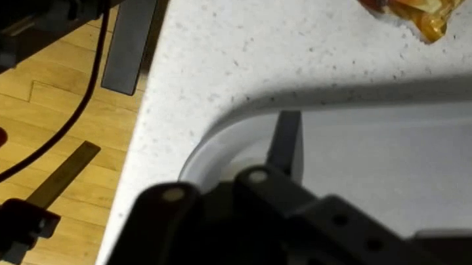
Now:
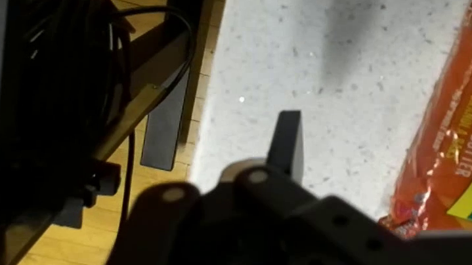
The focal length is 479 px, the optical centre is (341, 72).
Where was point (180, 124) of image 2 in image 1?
[145, 49]
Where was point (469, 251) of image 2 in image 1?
on the gripper
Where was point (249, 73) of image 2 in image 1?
out of view
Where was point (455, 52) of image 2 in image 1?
out of view
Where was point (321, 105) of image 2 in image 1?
out of view
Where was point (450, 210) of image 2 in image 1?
out of view
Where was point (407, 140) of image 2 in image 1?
out of view
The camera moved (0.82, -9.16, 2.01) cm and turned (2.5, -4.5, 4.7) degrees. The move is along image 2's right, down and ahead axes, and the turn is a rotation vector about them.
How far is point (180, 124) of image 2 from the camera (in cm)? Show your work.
In image 1: (145, 49)
Lens distortion: small
With the camera's turn undone = (145, 49) rotated by (-2.5, 4.5, -4.7) degrees = (187, 84)
Disparity in y = 84 - 124 = -40 px
Pixels from centre = 84 - 72 = 12 px
Depth = (focal length × move down - pixels from centre × move ahead) / disparity = (479 × (-9.16) - 12 × 2.01) / (-40) = (-4387.64 - 24.12) / (-40) = -4411.76 / (-40) = 110.3 cm
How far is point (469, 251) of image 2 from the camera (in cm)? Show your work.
In image 1: it moves with the camera, so can't triangulate
Estimated depth ≈ 8.9 cm
